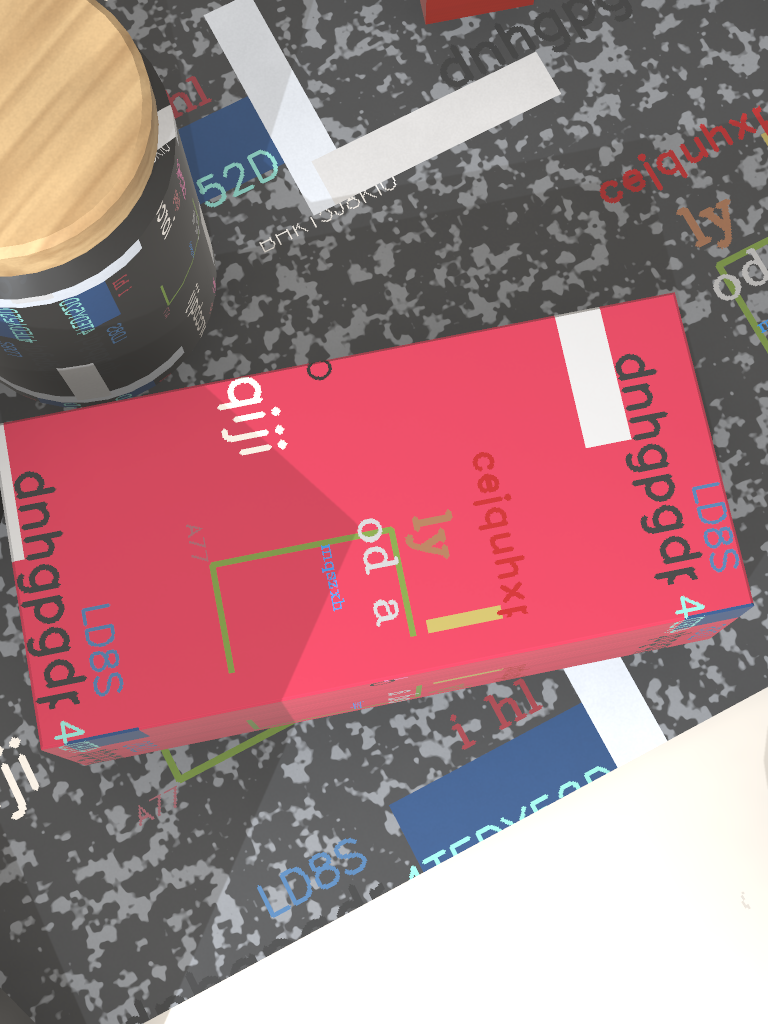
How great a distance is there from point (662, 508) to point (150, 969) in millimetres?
191

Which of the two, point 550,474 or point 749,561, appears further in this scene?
point 749,561

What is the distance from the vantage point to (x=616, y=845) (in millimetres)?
463

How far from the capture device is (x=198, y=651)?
41.1 centimetres

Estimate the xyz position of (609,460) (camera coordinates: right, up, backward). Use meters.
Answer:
(0.058, 0.013, -0.421)

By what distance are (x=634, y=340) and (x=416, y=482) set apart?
2.71 inches

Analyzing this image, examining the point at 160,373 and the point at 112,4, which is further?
the point at 112,4

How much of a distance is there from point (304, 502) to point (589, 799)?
12.5cm

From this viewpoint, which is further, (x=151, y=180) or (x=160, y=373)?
(x=160, y=373)

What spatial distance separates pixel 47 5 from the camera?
386 millimetres

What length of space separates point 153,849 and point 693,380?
19.8 cm

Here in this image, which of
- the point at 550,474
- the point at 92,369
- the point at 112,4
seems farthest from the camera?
the point at 112,4

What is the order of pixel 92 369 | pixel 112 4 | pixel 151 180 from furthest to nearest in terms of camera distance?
pixel 112 4
pixel 92 369
pixel 151 180

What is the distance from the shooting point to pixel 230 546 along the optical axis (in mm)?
417

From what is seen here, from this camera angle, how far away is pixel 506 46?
51.4 cm

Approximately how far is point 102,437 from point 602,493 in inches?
5.12

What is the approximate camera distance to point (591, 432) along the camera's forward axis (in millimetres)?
423

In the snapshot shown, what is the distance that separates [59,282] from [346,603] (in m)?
0.106

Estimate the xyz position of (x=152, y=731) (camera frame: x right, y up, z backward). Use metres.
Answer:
(-0.059, -0.056, -0.416)

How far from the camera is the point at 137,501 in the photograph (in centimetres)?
42.0

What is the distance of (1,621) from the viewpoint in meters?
0.476

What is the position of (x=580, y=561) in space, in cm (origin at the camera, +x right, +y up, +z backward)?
(5.0, -1.3, -41.5)

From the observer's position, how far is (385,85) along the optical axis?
0.511m
